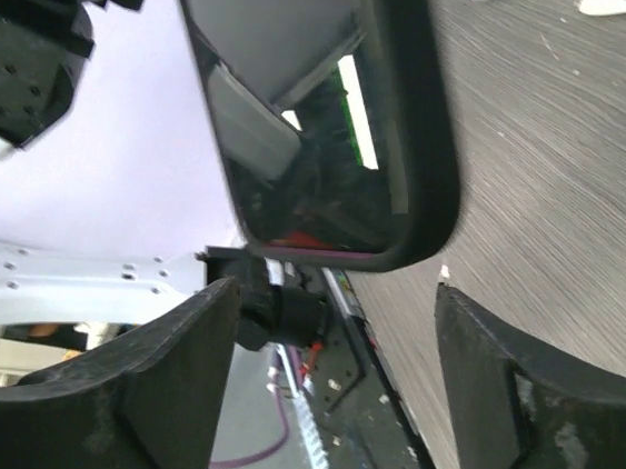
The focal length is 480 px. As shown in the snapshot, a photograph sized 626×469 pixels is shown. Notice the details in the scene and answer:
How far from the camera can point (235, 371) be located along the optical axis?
0.692 metres

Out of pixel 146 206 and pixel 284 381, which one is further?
pixel 146 206

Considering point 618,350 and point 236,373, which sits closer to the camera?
point 618,350

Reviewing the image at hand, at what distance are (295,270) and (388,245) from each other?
532 millimetres

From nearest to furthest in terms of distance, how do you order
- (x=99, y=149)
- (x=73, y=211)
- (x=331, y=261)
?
(x=331, y=261) → (x=99, y=149) → (x=73, y=211)

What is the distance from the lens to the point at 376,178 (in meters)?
0.068

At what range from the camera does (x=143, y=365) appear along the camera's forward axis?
0.084 meters

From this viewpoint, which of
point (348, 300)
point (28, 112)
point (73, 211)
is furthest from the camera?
point (73, 211)

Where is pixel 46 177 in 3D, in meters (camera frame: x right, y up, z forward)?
(-0.364, 0.078, 0.679)

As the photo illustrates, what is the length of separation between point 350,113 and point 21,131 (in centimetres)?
27.0

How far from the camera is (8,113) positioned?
0.883ft

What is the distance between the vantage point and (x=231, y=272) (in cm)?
46.9

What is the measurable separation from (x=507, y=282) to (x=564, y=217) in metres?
0.063

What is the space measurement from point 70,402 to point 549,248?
0.339 meters

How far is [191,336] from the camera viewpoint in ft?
0.349

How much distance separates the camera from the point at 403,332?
1.430 feet

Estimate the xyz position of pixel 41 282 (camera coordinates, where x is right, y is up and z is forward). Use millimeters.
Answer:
(-221, -40, 405)

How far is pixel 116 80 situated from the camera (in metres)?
0.630

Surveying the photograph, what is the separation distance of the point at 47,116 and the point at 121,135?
16.57 inches

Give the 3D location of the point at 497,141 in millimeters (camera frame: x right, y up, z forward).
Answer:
(159, 80, 403)

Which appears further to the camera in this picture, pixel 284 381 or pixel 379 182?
pixel 284 381

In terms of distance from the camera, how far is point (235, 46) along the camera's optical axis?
0.098m

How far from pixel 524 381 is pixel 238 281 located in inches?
15.86
